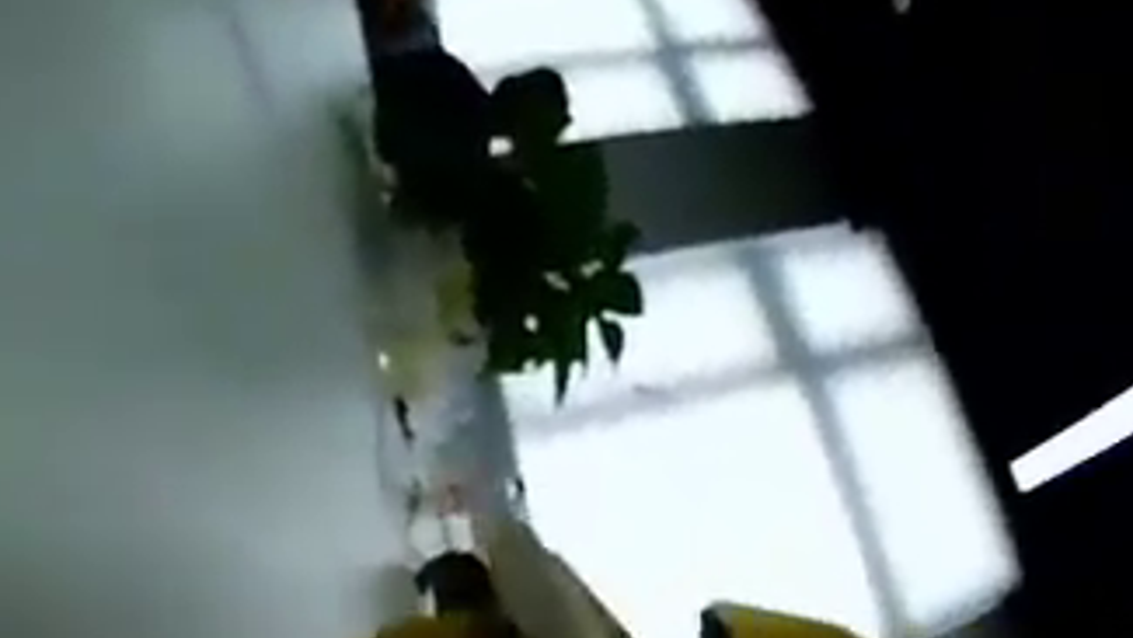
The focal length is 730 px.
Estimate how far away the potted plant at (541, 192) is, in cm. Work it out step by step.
True size ~ 22.0 cm
Opposite edges: (453, 236), (600, 163)
Size in the image = sqrt((600 - 453)**2 + (236 - 163)**2) = 164 px
Distance = focal length * true size / size in the image = 730 * 22.0 / 164 = 97.9 cm
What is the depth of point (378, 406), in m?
0.776
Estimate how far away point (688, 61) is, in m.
3.420
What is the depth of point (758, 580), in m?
2.349
